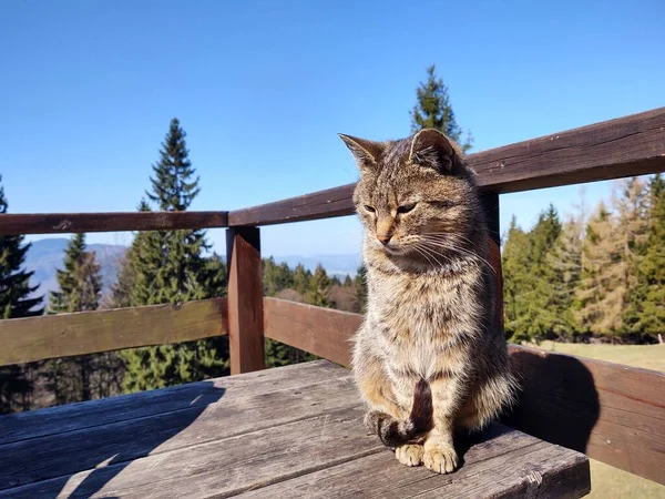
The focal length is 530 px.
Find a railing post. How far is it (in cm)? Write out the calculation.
Location: (245, 299)
Opposite edges: (243, 227), (247, 372)
Span in the image = √((247 − 243)² + (372 − 227)²) = 145 px
Actual span ≈ 39.8 cm
Distance = focal length × actual span ÷ span in the image = 530 × 39.8 ÷ 145 = 145.5 cm
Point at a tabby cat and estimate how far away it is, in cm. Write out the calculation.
Location: (427, 299)
Opposite edges: (413, 136), (440, 472)
Span in the image = √((440 − 413)² + (472 − 136)²) = 337 px
Actual span ≈ 50.1 cm
Distance = focal length × actual span ÷ span in the image = 530 × 50.1 ÷ 337 = 78.8 cm
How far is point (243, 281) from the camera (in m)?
1.452
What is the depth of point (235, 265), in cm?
145.2
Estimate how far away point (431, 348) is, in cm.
76.8
